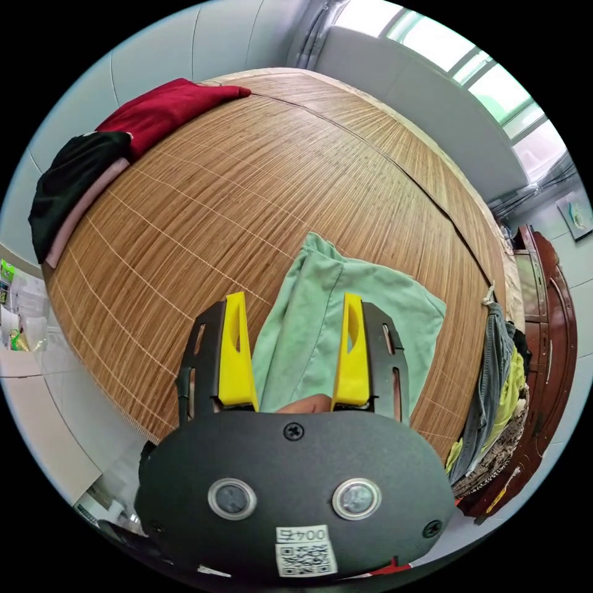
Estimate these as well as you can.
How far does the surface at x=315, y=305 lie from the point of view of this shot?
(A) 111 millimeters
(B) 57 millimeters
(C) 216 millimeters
C
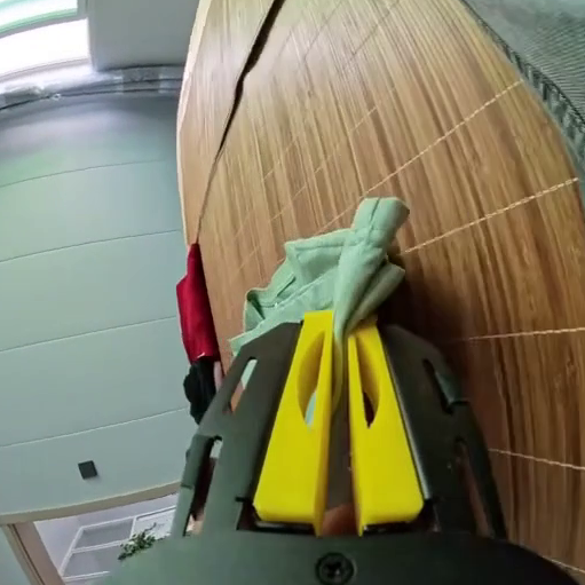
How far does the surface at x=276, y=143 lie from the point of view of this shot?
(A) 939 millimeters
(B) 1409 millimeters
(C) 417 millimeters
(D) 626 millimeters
C
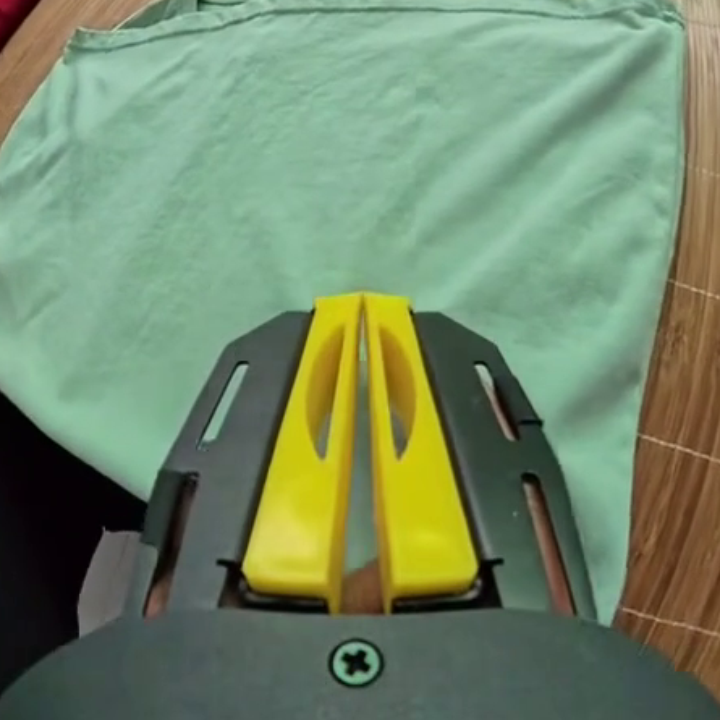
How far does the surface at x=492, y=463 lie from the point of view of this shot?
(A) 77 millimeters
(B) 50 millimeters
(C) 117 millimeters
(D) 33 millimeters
A
